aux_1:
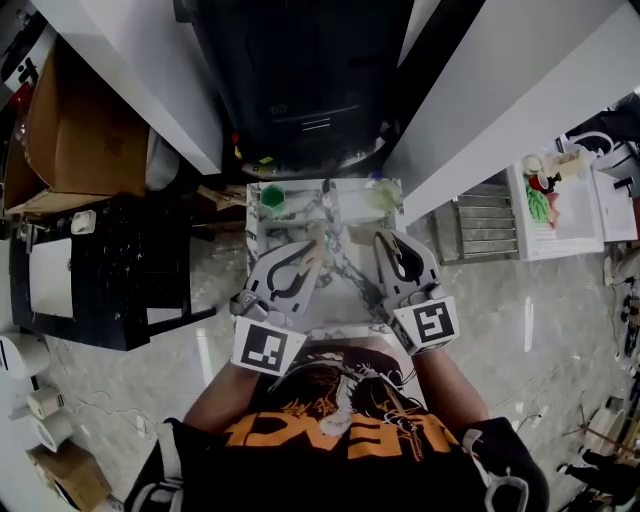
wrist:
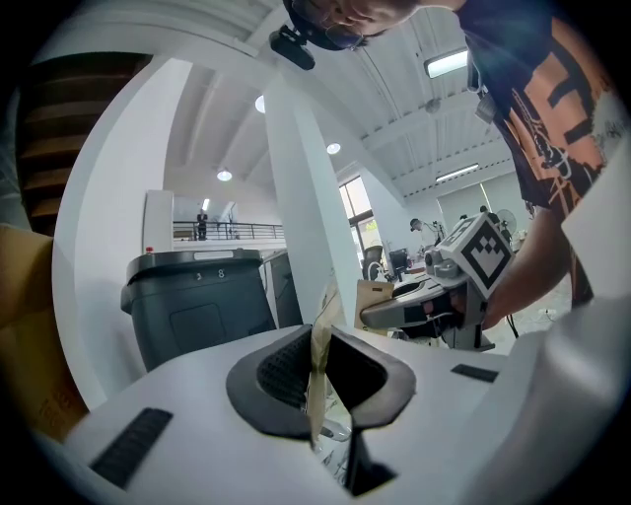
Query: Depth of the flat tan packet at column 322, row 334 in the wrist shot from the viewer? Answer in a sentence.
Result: The range from the camera to the flat tan packet at column 322, row 334 in the wrist shot is 9 centimeters.
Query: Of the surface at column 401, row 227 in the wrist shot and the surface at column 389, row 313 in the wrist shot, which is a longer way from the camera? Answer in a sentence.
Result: Of the pair the surface at column 401, row 227 in the wrist shot and the surface at column 389, row 313 in the wrist shot, the one farther out is the surface at column 401, row 227 in the wrist shot.
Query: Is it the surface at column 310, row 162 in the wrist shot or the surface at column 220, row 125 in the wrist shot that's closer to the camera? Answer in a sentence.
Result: Weighing the surface at column 310, row 162 in the wrist shot against the surface at column 220, row 125 in the wrist shot for camera distance, the nearer is the surface at column 310, row 162 in the wrist shot.
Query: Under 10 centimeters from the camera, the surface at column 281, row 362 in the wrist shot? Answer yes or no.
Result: Yes.
